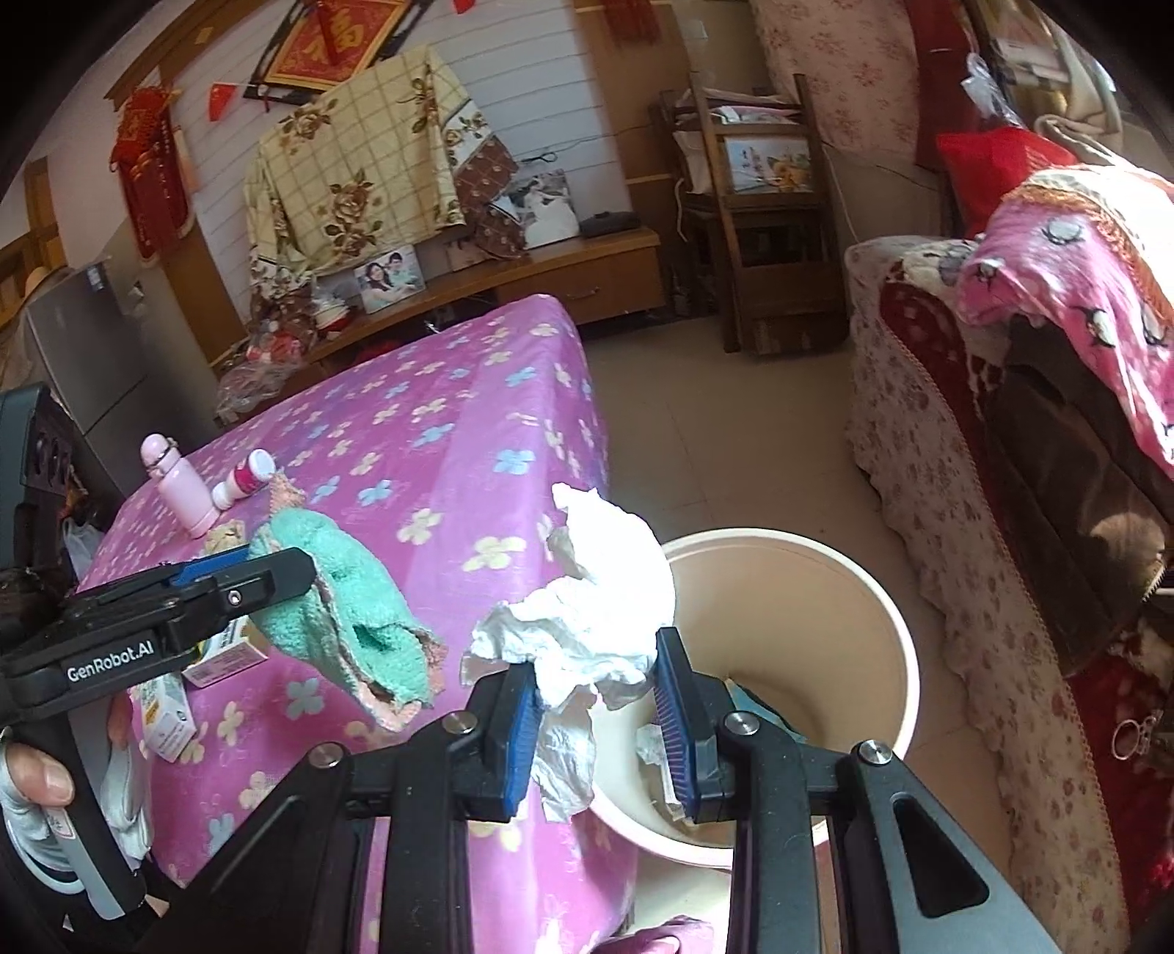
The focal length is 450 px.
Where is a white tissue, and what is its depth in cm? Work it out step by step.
Pixel: (585, 630)
Endpoints: (490, 612), (644, 691)
Span in pixels = √((644 − 490)² + (691 − 612)²) = 173 px
Physical span ≈ 4.3 cm
Depth = focal length × physical span / span in pixels = 450 × 4.3 / 173 = 11.2 cm
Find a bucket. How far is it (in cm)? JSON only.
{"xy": [776, 614], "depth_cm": 39.9}
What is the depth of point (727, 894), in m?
0.40
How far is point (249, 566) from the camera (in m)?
0.13
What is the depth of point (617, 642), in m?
0.10
